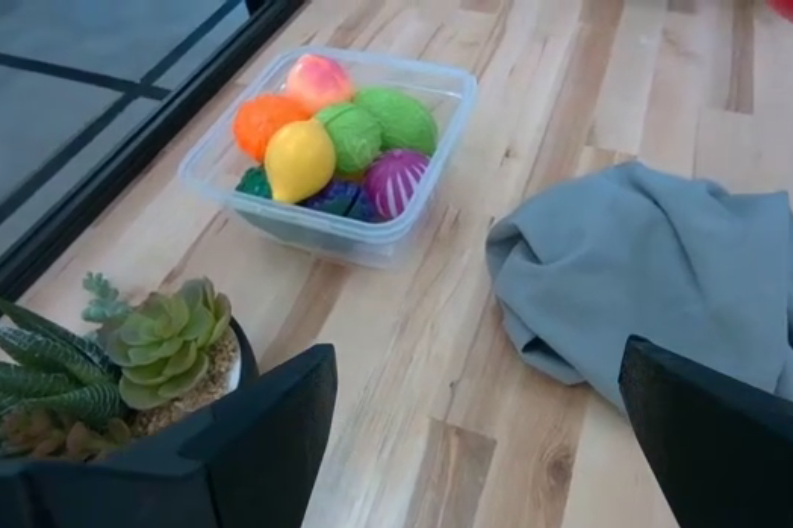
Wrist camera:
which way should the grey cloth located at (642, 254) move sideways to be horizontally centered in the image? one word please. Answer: Left
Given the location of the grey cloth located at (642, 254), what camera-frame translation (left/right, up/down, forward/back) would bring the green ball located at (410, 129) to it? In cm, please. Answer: Right: 14.2 centimetres, then down: 9.7 centimetres, then back: 7.3 centimetres
